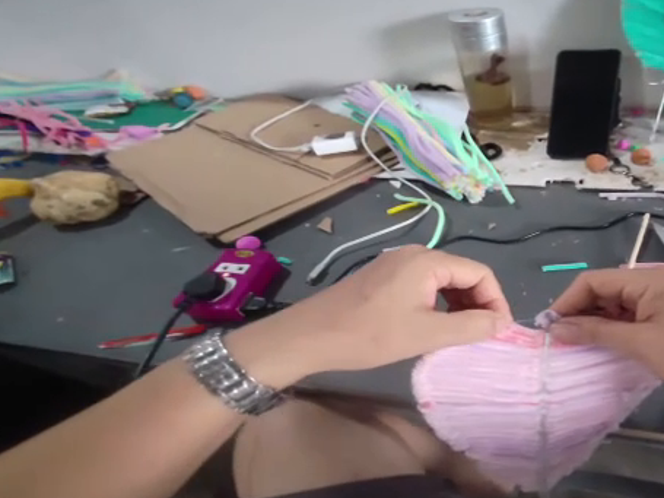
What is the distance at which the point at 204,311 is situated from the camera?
51.4 cm

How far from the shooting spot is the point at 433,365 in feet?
0.859

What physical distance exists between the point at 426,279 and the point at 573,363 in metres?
0.116

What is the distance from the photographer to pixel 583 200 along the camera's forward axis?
0.497m

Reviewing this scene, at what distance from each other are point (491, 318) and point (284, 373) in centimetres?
10.3

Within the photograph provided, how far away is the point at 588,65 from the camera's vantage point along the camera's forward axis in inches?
20.35

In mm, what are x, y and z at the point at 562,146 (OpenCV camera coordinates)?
(279, -174, 550)

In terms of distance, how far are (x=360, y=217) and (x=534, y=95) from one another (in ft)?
1.160

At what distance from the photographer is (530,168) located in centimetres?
56.5

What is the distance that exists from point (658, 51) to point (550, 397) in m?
0.538

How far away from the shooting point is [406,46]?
2.445ft

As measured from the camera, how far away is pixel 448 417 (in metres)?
0.267

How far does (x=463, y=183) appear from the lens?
53.8 cm

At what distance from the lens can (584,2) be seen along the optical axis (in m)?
0.509

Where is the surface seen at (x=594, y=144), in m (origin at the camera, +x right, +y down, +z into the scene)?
(0.311, -0.174, 0.525)

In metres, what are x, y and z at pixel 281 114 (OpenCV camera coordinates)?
(-0.065, -0.270, 0.817)
